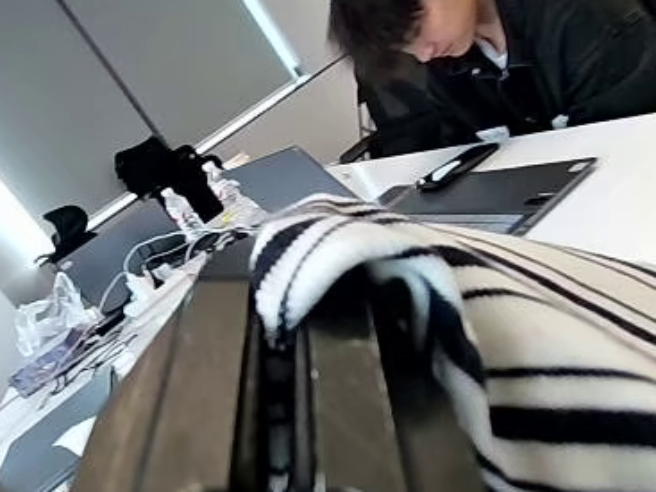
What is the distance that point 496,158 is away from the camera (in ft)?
3.179

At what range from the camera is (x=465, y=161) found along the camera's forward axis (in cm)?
103.4

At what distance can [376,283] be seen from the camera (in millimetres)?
70

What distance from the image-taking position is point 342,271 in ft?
0.228

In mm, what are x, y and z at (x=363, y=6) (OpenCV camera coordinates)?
(60, -408, 910)

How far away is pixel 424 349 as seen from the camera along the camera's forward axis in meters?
0.066

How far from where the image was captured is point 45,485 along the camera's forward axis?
0.834 meters

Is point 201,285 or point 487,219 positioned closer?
point 201,285

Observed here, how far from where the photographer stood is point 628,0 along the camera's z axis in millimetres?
851

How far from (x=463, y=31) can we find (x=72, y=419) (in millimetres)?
1032

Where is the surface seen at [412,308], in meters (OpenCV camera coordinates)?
(0.011, 0.008, 0.069)

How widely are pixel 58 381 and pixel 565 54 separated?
1372 millimetres

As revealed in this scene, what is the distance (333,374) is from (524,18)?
3.206 feet

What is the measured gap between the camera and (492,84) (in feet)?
3.289

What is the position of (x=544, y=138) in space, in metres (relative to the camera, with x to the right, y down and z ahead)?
(0.363, -0.181, 0.926)

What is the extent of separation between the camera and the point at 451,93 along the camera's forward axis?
109.6 centimetres

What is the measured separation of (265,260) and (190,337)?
1.6cm

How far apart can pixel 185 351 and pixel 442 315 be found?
32mm

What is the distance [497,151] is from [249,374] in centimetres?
101.2
